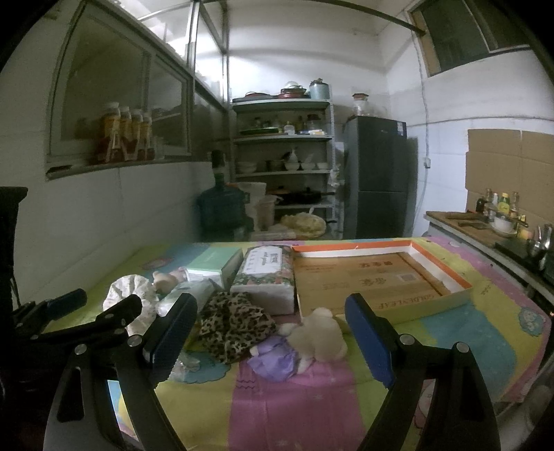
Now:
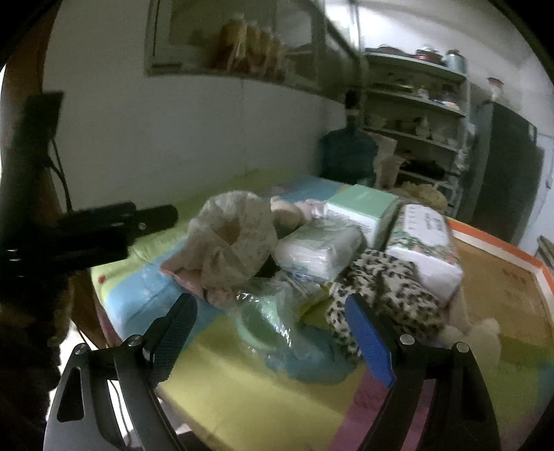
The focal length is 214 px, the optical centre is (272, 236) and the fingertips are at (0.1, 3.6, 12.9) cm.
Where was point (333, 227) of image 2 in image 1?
[191, 285]
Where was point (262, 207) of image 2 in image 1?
[145, 283]
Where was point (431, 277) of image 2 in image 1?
[267, 296]
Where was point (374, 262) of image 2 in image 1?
[222, 299]
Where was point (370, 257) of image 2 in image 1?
[218, 297]
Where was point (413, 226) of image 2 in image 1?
[250, 267]
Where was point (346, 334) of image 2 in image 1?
[215, 348]
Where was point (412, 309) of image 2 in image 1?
[246, 320]
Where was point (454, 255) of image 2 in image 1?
[282, 277]
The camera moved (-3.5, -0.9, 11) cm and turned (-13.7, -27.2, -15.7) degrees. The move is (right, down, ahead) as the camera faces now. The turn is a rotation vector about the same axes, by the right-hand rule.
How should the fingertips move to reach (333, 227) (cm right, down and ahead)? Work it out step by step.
In image 1: (191, 285)
Lens distortion: too large to triangulate
Depth by eye ≈ 19.8 cm
Right of the camera ≈ 5.8 cm
Down from the camera ≈ -0.9 cm
From the fingertips = (right, down, depth) - fingertips = (5.8, -0.9, 19.8) - (0.1, 3.6, 12.9) = (5.7, -4.5, 6.9) cm
Between the fingers? no
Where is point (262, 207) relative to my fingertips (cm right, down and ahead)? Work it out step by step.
In image 1: (145, 283)
Lens distortion: too large to triangulate
Depth by eye ≈ 19.6 cm
Right of the camera = (x - centre x) · depth / focal length = (262 - 272) · 19.6 / 214 = -0.9 cm
Down from the camera = (y - centre y) · depth / focal length = (207 - 236) · 19.6 / 214 = -2.7 cm
From the fingertips = (right, down, depth) - fingertips = (-0.9, -2.7, 19.6) - (0.1, 3.6, 12.9) = (-1.0, -6.3, 6.7) cm
Between the fingers? no
